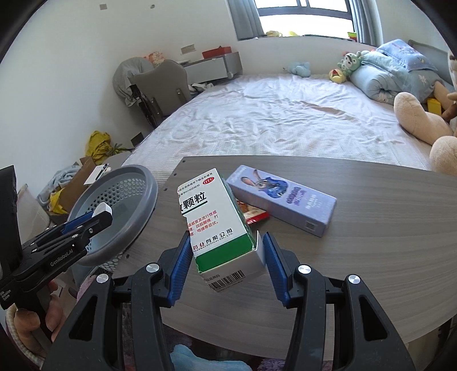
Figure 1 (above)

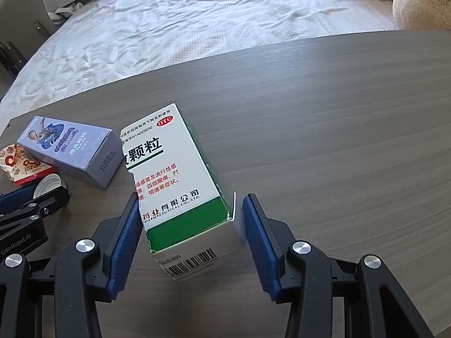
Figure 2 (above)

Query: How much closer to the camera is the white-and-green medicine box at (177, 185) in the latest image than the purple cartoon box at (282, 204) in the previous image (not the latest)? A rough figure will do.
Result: 9 cm
